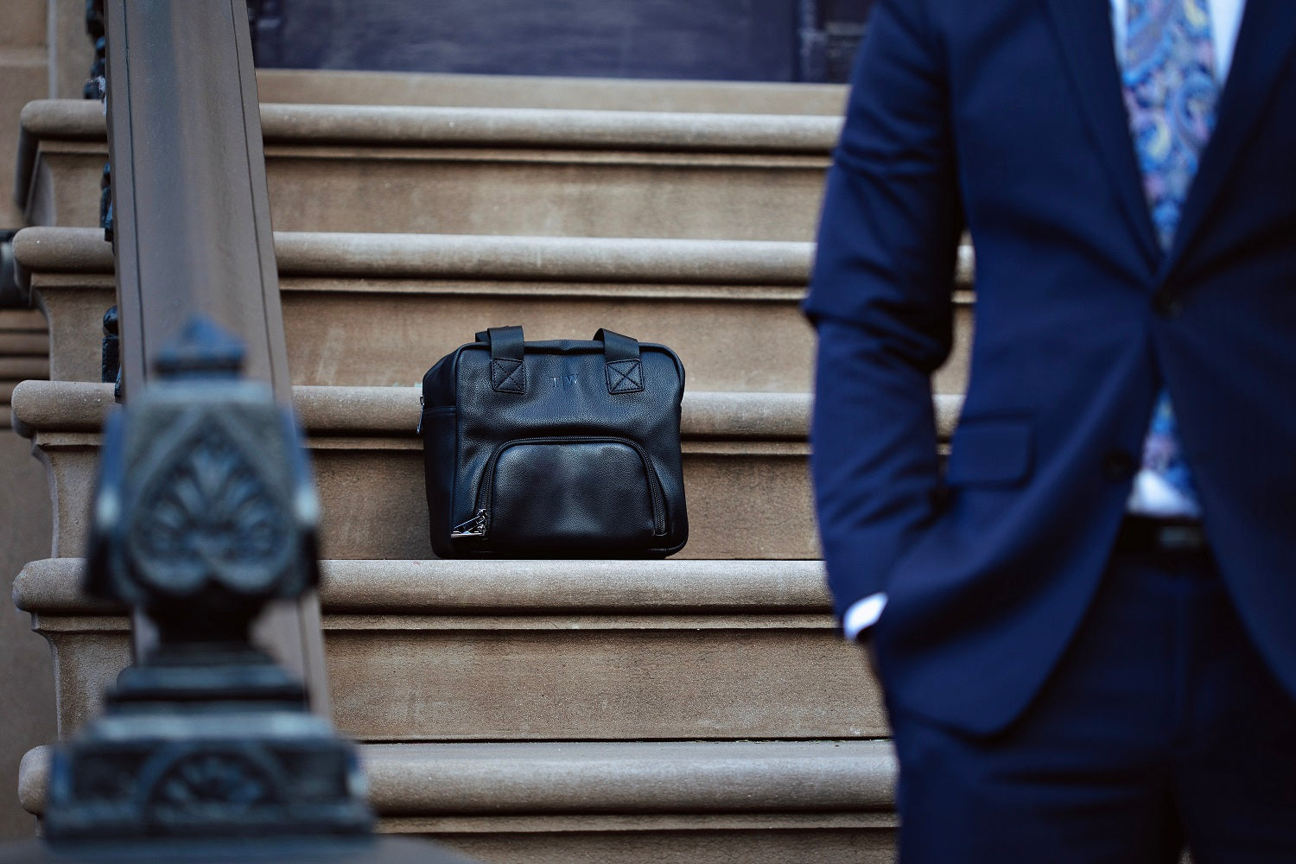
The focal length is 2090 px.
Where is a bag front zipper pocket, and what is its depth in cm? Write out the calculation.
Position in the image: (568, 498)
Opposite edges: (477, 500), (661, 495)
Span in the image = √((661 − 477)² + (500 − 495)²) = 184 px
Actual span ≈ 25.4 cm
Depth = focal length × actual span ÷ span in the image = 2090 × 25.4 ÷ 184 = 288.5 cm
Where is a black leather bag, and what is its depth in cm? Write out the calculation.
Position in the image: (555, 448)
Opposite edges: (422, 438), (679, 456)
Span in the image = √((679 − 422)² + (456 − 438)²) = 258 px
Actual span ≈ 35.5 cm
Depth = focal length × actual span ÷ span in the image = 2090 × 35.5 ÷ 258 = 287.6 cm
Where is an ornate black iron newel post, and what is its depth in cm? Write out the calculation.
Position in the image: (205, 597)
Opposite edges: (197, 321), (205, 835)
Span in the image = √((205 − 197)² + (835 − 321)²) = 514 px
Actual span ≈ 39.7 cm
Depth = focal length × actual span ÷ span in the image = 2090 × 39.7 ÷ 514 = 161.4 cm
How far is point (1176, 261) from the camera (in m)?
1.84
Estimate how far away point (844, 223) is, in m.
1.99
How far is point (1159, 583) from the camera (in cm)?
184.6
